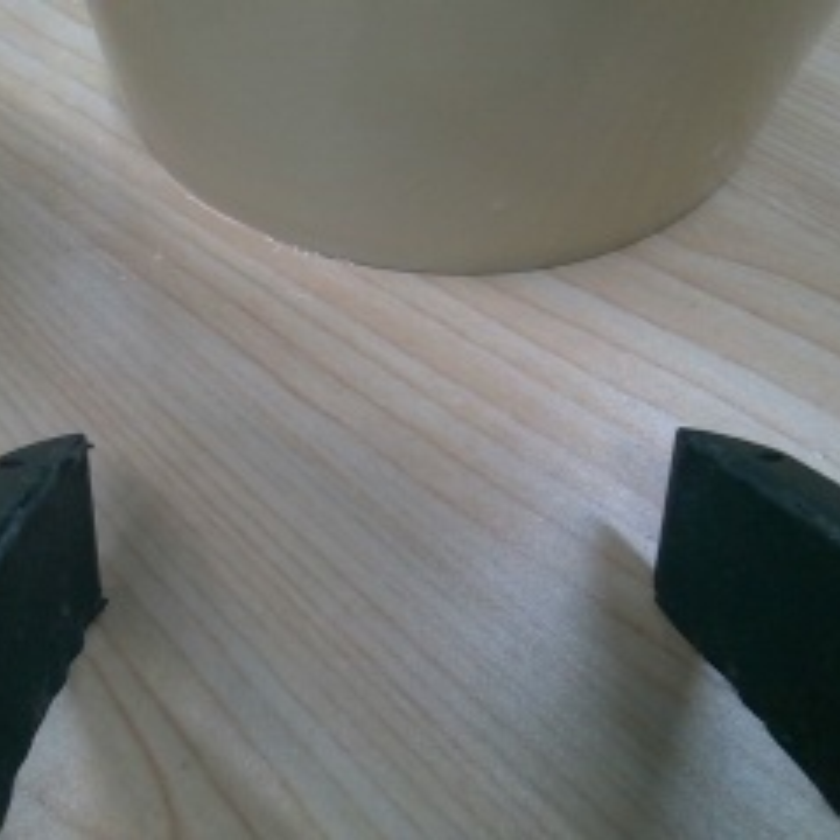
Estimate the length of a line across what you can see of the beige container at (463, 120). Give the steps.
Physical size ~ 10.6 cm
Edge pixels: (141, 138), (750, 138)
Apparent size = 750 - 141 = 609 px
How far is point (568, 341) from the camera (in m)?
0.12
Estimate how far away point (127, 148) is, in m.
0.15
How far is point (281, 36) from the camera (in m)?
0.10
